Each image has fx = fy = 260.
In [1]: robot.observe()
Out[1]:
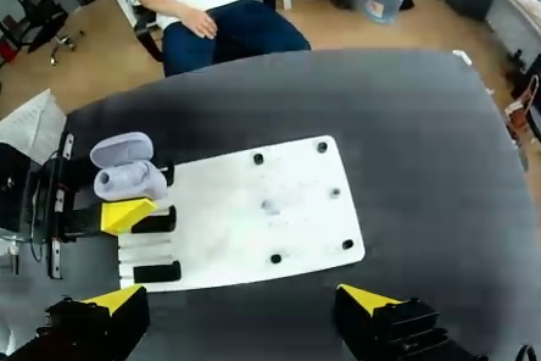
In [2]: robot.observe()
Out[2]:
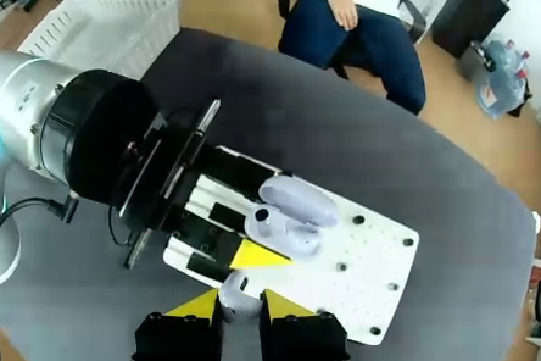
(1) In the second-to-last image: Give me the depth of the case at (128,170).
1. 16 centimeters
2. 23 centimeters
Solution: 1
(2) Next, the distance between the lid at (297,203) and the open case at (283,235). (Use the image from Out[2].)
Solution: 2 centimeters
